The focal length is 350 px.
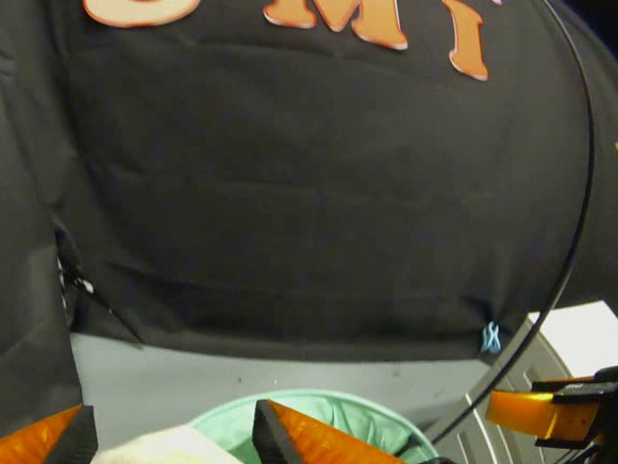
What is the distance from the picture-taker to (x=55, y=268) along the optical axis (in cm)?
72.1

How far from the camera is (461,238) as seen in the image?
999 millimetres

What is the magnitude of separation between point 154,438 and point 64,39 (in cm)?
92.8

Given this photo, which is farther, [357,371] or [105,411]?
[357,371]

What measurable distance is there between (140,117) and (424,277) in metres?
0.96

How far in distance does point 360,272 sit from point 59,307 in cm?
89.9

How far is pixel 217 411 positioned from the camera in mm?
400

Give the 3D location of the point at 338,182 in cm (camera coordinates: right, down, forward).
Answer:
(8.3, -14.3, 88.4)

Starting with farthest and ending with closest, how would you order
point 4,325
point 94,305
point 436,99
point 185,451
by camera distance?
point 94,305 > point 436,99 > point 4,325 > point 185,451

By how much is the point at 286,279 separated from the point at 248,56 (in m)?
0.71

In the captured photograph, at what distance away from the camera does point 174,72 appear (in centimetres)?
65.6

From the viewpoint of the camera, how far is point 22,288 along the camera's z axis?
0.59 meters

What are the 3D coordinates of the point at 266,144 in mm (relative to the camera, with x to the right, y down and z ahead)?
(-90, -238, 795)

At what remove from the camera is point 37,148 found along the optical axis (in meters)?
0.62

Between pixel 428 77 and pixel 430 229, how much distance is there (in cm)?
47.3

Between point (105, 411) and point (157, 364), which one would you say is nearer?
point (105, 411)

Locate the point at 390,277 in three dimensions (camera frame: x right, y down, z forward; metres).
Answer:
(0.265, 0.150, 1.050)

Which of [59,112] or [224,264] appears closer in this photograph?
[59,112]

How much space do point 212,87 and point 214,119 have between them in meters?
0.09

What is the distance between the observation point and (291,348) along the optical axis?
1.17m

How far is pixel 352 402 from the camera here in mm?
458

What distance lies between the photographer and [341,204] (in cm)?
92.0

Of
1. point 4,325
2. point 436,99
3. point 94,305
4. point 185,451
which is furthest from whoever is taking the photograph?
point 94,305
